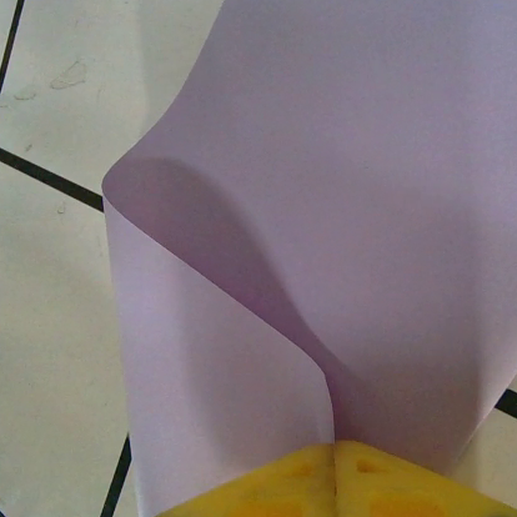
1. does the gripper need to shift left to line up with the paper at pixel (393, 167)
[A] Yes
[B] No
B
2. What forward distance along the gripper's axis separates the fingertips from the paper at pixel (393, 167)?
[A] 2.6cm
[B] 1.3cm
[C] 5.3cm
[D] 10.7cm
A
